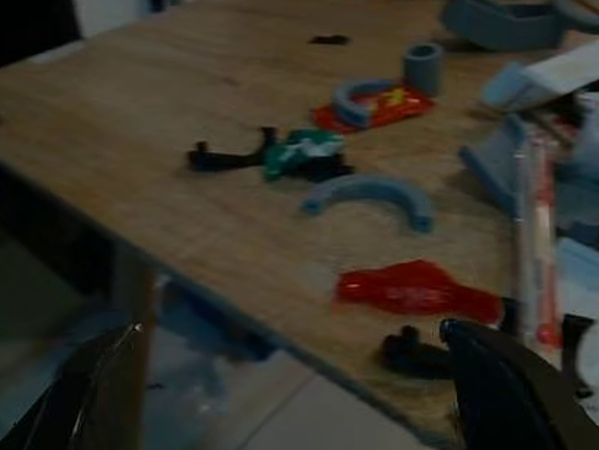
The distance from the camera to the red wrapper at pixel (418, 289) is 250 mm.
The distance from the camera to pixel (228, 296) is 254 mm.
The distance from the camera to the small black clip at pixel (418, 354) is 216 mm.
The distance from the camera to pixel (190, 89) is 465 mm.
The distance from the camera to pixel (286, 205) is 315 mm.
The distance from the camera to pixel (398, 217) is 302 mm.
Measured in 3D, the distance from the red wrapper at pixel (418, 289) to the small black clip at pixel (418, 354) is 40 mm.
